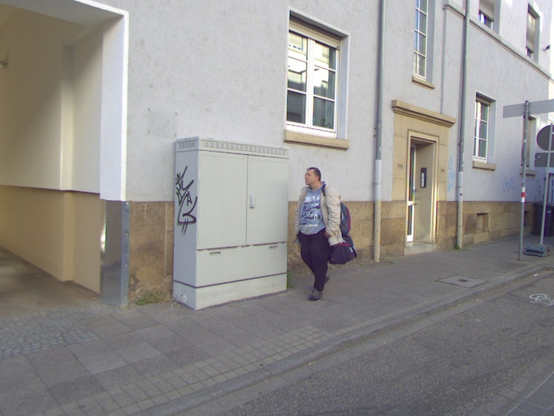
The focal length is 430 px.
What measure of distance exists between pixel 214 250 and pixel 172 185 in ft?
3.03

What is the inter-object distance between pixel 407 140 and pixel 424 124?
0.79 metres

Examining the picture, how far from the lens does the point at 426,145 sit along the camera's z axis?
31.8 feet

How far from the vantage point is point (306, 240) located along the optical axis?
5.47 metres

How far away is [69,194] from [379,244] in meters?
5.19

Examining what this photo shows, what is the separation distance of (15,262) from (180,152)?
3.95 metres

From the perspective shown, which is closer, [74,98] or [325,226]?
[325,226]

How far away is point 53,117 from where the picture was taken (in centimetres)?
597

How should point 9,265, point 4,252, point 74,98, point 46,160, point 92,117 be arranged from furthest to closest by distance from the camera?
point 4,252
point 9,265
point 46,160
point 74,98
point 92,117

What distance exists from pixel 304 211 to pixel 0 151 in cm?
659

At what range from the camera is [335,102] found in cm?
733

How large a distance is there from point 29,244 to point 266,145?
4.60 meters

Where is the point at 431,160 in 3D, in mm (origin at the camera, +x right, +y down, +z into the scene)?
(3487, -1037, 9638)

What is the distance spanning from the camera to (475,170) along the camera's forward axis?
36.1ft

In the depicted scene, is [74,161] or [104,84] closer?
[104,84]

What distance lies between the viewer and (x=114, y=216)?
15.6ft

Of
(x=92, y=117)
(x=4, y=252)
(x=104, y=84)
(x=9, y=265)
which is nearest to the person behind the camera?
(x=104, y=84)

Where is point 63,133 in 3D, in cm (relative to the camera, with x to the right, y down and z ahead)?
(-286, -97, 579)

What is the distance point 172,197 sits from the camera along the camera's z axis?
5120 mm

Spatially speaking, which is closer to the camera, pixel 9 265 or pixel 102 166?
pixel 102 166

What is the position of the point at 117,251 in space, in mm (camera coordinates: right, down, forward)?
(-1761, 461, 4786)

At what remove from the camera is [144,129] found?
15.8ft

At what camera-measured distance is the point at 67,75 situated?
576 centimetres
